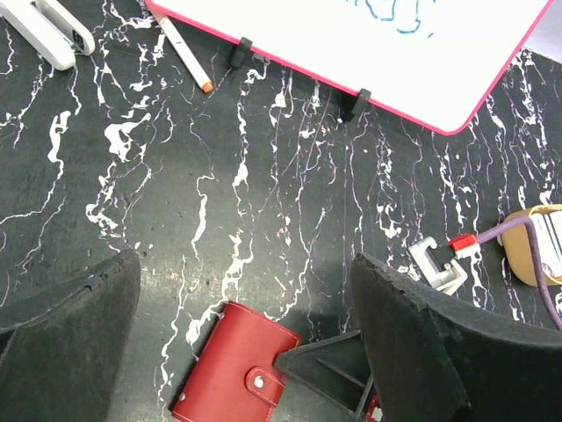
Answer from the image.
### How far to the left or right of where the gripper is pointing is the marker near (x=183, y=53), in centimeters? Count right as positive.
-6.9

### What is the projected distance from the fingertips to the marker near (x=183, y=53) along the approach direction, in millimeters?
309

